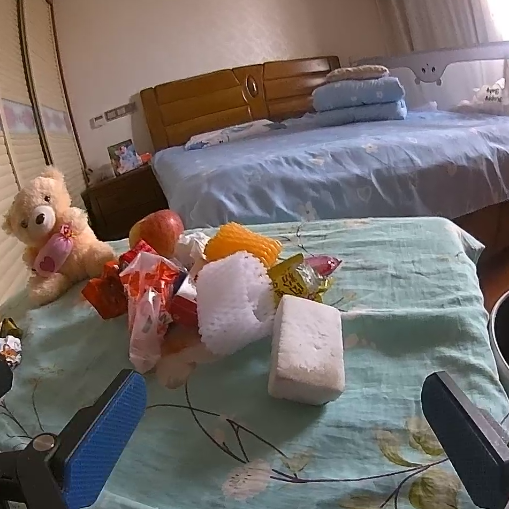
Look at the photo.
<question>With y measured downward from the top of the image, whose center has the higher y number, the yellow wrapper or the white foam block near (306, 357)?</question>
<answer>the white foam block</answer>
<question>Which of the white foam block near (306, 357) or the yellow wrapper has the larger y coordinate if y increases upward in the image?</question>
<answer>the yellow wrapper</answer>
